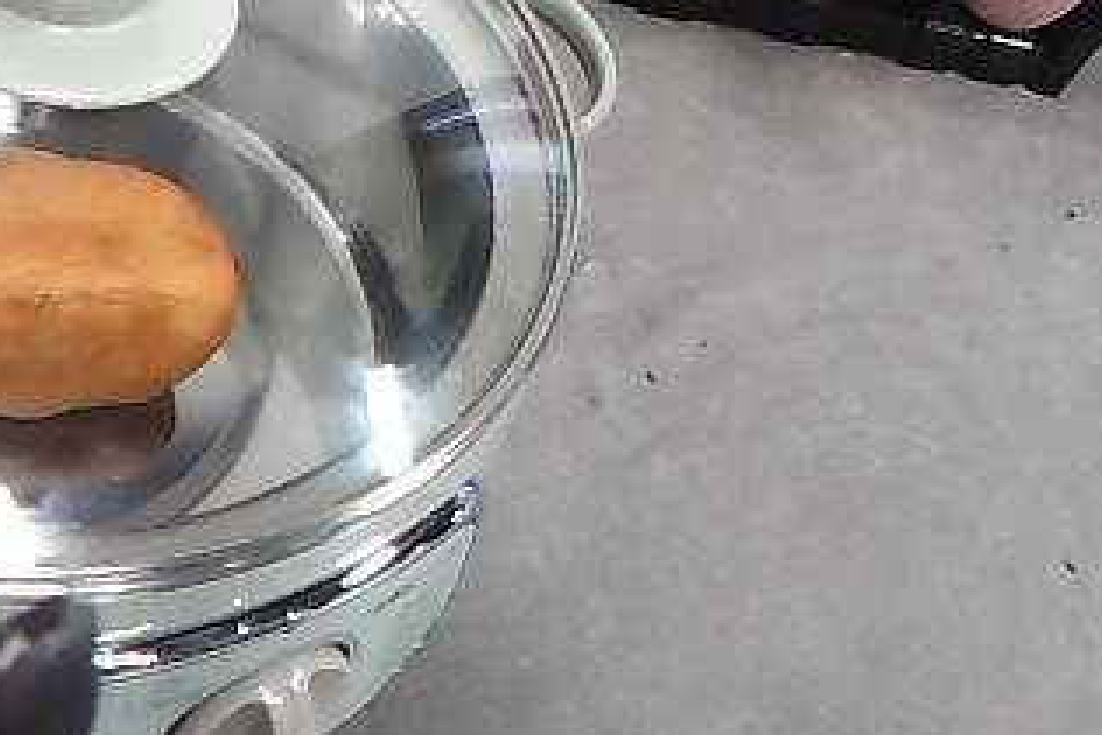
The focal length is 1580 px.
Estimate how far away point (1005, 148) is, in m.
0.719
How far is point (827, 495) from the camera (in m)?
0.543
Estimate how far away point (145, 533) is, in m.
0.284
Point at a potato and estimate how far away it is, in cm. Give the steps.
Position in the image: (1, 285)
Edges: (12, 152), (12, 414)
Size in the image = 414 - 152 = 262 px
Real size ≈ 6.0 cm
Distance from the camera = focal length · real size / size in the image = 1580 · 6.0 / 262 = 36.2 cm
